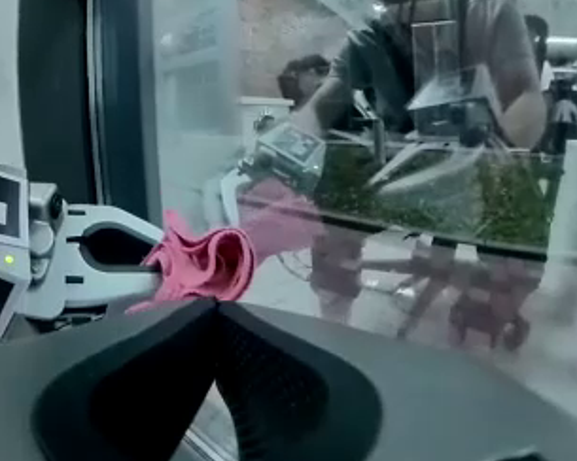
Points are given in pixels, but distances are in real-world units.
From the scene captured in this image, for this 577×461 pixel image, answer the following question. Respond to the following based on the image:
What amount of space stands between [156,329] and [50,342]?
0.100 ft

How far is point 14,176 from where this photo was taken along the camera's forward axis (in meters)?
0.126

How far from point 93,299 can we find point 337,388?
0.159 meters

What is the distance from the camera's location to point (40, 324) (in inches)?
5.30

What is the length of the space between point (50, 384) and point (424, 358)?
88 mm

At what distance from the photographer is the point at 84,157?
321mm

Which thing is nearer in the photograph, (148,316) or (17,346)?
(17,346)

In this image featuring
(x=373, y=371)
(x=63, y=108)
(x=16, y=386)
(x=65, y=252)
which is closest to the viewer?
(x=16, y=386)

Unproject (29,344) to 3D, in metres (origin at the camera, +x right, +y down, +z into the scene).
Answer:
(-0.065, 0.036, 0.057)

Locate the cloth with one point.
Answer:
[205, 263]

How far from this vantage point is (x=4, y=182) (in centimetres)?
11.8

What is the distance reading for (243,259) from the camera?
17.2cm

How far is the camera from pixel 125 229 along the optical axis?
0.204 meters

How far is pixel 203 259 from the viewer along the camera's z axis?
0.175 m

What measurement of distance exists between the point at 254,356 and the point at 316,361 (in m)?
0.025

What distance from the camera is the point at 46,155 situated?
279mm

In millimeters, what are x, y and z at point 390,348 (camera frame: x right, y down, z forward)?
(28, 33, 80)

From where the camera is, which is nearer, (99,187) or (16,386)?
(16,386)
